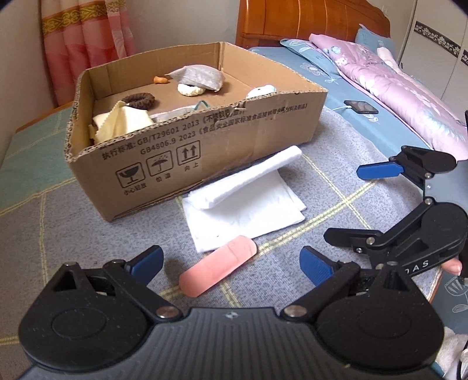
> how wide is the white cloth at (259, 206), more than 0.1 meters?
no
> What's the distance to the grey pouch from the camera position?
Maybe 0.270 meters.
